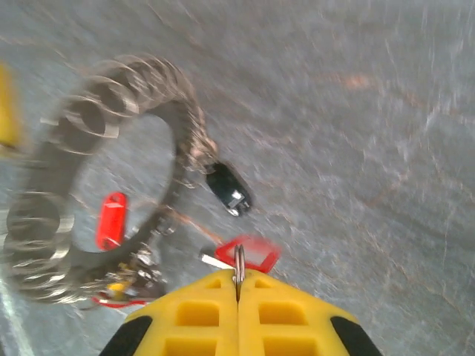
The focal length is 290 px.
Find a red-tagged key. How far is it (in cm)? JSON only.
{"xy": [109, 237], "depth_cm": 23.2}
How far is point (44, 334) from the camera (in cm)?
22.9
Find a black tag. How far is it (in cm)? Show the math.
Pixel: (223, 182)
Edge pixels: (211, 165), (244, 211)
Size in the image = sqrt((244 - 211)^2 + (211 - 165)^2) = 57 px
Physical size ≈ 4.6 cm
Depth = focal length * physical size / size in the image = 290 * 4.6 / 57 = 23.4 cm
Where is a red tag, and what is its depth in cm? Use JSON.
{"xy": [261, 252], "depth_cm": 21.2}
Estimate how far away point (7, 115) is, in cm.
10.1
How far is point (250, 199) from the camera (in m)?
0.23
